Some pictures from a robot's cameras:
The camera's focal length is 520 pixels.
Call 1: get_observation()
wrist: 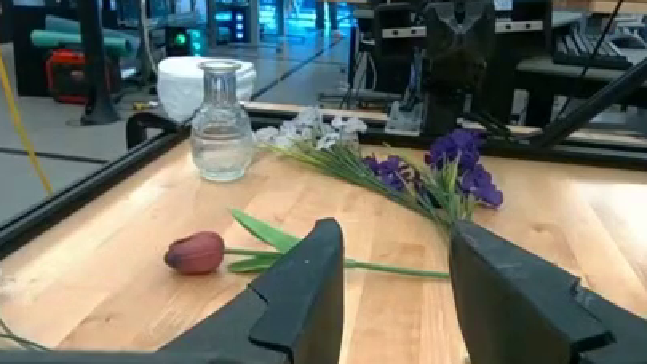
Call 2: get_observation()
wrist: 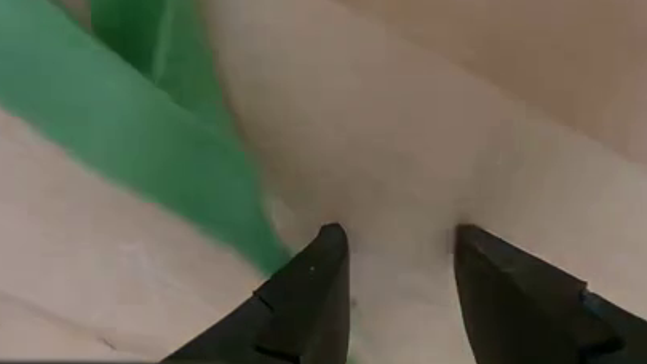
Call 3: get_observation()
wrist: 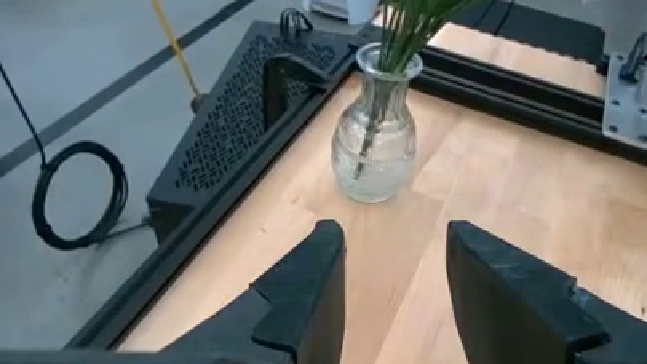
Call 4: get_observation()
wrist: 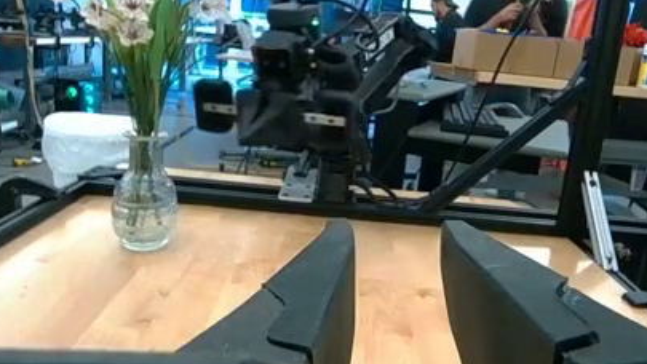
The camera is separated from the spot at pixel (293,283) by 7.7 cm.
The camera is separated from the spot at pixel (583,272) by 66.2 cm.
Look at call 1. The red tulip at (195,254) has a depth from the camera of 41.8 cm.
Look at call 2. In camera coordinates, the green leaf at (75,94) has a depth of 10.0 cm.
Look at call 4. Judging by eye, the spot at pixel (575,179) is 75.5 cm from the camera.
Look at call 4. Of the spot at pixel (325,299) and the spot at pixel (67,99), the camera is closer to the spot at pixel (325,299).
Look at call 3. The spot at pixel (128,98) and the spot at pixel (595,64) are 185.1 cm apart.
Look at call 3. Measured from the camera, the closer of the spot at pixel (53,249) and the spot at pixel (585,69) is the spot at pixel (585,69).
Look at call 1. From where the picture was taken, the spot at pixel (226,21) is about 547.8 cm away.
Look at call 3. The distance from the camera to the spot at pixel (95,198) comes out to 163.8 cm.
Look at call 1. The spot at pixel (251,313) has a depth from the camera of 6.8 cm.
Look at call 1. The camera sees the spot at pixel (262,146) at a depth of 73.6 cm.
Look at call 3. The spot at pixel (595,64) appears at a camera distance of 65.6 cm.
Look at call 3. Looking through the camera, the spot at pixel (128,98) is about 210.4 cm away.
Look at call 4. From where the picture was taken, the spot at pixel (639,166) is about 287.6 cm away.
